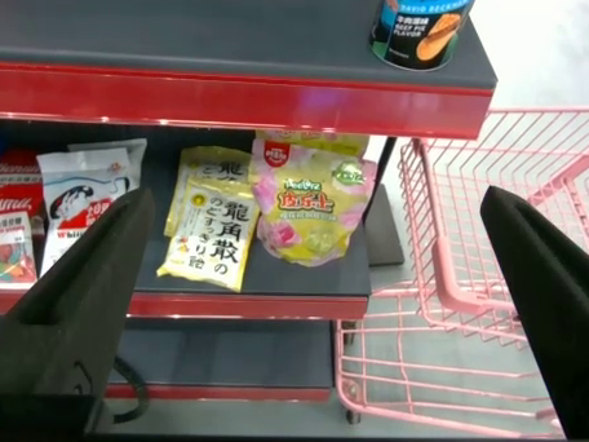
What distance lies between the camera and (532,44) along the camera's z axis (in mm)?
2154

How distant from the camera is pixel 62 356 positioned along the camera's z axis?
0.075 m

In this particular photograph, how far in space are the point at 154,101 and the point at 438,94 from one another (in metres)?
0.214

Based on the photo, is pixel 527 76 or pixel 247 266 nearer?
pixel 247 266

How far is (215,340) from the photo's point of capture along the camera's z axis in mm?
1011

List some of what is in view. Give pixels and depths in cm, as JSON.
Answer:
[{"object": "pink cart", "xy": [468, 299], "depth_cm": 45.4}]

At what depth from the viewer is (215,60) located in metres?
0.303

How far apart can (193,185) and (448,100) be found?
494 millimetres

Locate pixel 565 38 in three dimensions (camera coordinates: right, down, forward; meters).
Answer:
(1.407, -0.955, 2.222)

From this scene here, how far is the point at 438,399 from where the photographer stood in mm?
1056

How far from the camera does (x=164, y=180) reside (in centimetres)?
75.4

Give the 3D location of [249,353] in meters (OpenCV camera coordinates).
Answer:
(-0.109, 0.317, 1.005)

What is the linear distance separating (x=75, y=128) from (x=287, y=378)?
69.7cm

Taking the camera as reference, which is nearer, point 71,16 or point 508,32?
point 71,16

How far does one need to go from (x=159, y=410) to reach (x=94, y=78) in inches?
36.37

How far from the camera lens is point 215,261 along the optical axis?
0.659 meters

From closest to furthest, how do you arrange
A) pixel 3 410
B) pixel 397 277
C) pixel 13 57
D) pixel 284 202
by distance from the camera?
pixel 3 410, pixel 13 57, pixel 284 202, pixel 397 277

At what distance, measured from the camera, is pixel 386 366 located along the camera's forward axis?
3.566ft
